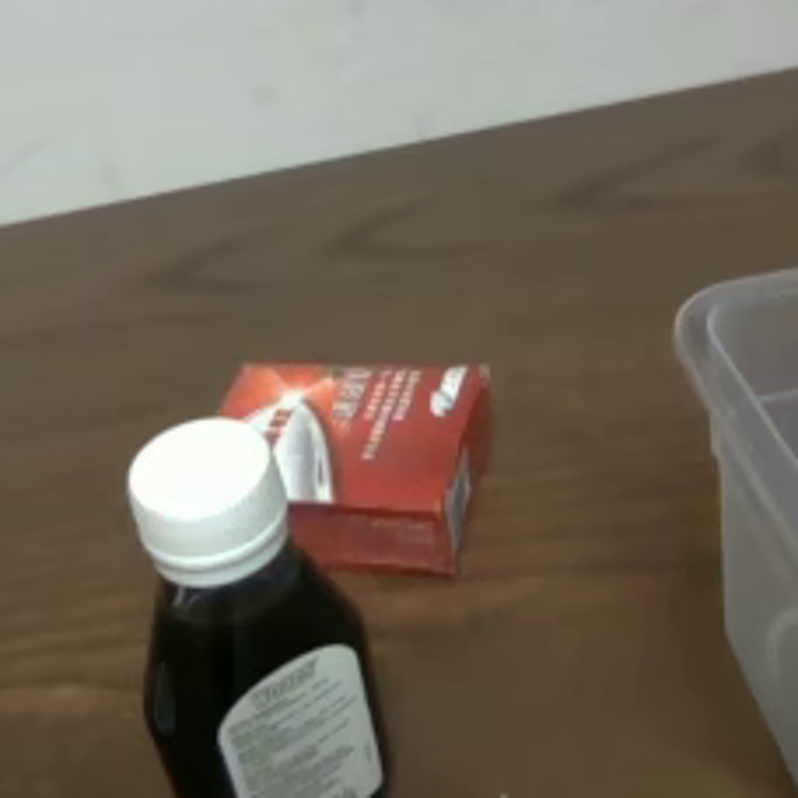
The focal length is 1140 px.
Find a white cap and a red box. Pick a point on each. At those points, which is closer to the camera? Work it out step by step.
White cap: pixel (204, 474), depth ≈ 22.2 cm
Red box: pixel (376, 428), depth ≈ 35.1 cm
Comparison: 22.2 < 35.1
Closer to the camera: white cap
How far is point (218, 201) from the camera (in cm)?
59.2
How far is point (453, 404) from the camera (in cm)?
35.4
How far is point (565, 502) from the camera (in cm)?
35.9
